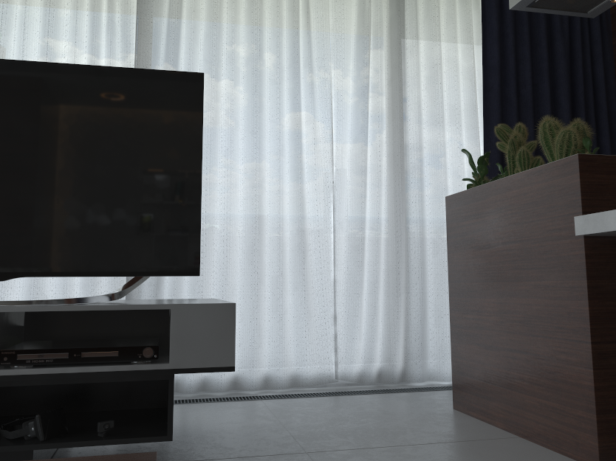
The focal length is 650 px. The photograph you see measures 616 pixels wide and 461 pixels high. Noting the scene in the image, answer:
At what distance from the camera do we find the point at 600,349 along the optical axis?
2004 mm

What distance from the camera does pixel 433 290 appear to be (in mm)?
3802

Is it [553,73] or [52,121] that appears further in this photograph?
[553,73]

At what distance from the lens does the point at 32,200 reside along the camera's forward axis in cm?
210

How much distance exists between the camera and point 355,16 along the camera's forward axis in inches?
152

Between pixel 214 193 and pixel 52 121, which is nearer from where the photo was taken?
pixel 52 121

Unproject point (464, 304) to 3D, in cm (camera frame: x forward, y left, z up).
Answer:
(286, -68, -32)

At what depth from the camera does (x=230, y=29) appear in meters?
3.65

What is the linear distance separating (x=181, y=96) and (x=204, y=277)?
57.0 inches

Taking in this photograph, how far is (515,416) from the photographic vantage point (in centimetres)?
244

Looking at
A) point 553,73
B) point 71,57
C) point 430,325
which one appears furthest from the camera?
point 553,73

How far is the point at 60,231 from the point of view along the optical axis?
2.11 m

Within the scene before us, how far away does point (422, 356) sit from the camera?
3.71 m

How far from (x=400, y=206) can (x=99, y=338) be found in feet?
6.37

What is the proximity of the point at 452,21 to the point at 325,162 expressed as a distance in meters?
1.23

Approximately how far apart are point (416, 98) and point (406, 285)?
111cm

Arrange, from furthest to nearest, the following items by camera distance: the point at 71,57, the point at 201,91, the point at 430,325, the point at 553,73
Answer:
the point at 553,73, the point at 430,325, the point at 71,57, the point at 201,91

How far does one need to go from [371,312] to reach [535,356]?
4.75 feet

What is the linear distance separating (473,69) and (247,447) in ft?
8.65

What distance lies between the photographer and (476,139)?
387 centimetres

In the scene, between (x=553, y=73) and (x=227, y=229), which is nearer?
(x=227, y=229)

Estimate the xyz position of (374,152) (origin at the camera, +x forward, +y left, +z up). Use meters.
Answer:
(3.78, -0.39, 0.46)

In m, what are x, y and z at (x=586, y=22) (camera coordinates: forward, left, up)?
(4.08, -1.81, 1.35)
